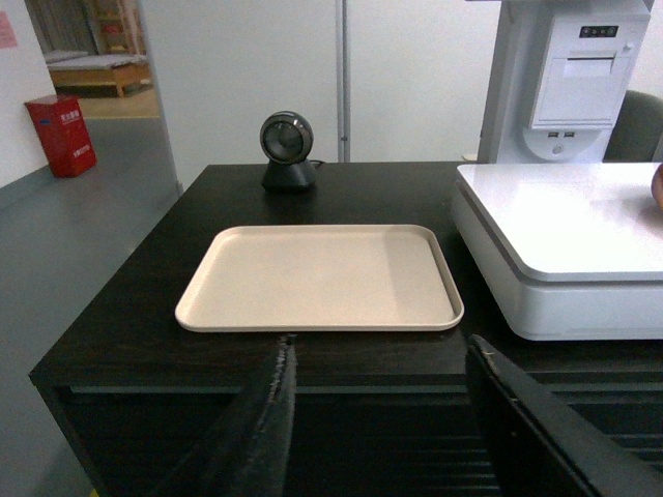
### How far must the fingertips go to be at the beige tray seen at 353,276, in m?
The gap is 0.406 meters.

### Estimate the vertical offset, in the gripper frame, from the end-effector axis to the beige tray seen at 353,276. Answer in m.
Move the gripper 0.208 meters down.

